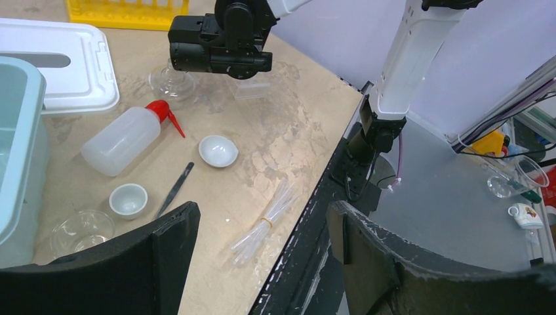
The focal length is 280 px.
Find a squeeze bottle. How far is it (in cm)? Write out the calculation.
Position in the image: (115, 147)
Opposite edges: (118, 117), (138, 153)
Size in the image = √((138 − 118)² + (153 − 117)²) = 41 px
Real size ≈ 6.0 cm
Distance from the camera = focal length × real size / size in the image = 280 × 6.0 / 41 = 41.0 cm
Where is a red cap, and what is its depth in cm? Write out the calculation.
Position in the image: (158, 106)
Opposite edges: (153, 101), (183, 132)
Size in the image = √((183 − 153)² + (132 − 101)²) = 43 px
Real size ≈ 6.8 cm
Distance from the camera = focal length × real size / size in the image = 280 × 6.8 / 43 = 44.3 cm
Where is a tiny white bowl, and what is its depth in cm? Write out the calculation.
Position in the image: (219, 151)
Opposite edges: (204, 137), (230, 163)
Size in the image = √((230 − 204)² + (163 − 137)²) = 37 px
Real size ≈ 6.3 cm
Distance from the camera = focal length × real size / size in the image = 280 × 6.3 / 37 = 47.7 cm
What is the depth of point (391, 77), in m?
0.42
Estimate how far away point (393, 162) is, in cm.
65.4
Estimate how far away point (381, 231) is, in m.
0.10
